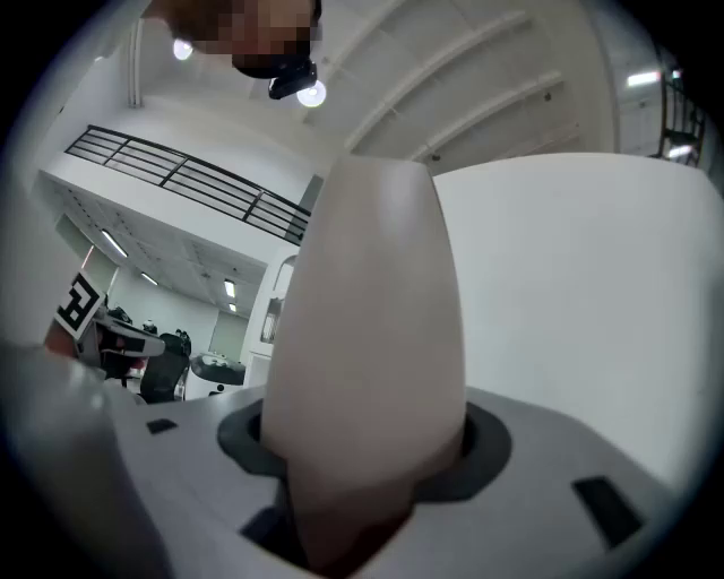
- Compare the point at <367, 347> with the point at <380, 200>: which one is closer to the camera?
- The point at <367, 347>.
- Compare the point at <242, 369> with the point at <256, 351>: which one is closer to the camera?
- The point at <256, 351>.
- Compare the point at <464, 188> with the point at <462, 160>: which one is closer to the camera?
- The point at <464, 188>.
- Give me the depth of the point at <267, 166>. A rough figure will do.
- 265 cm.
- How much distance lies between the point at <367, 347> and the point at <256, 351>, point to point? A rough figure will do.
- 94 cm.
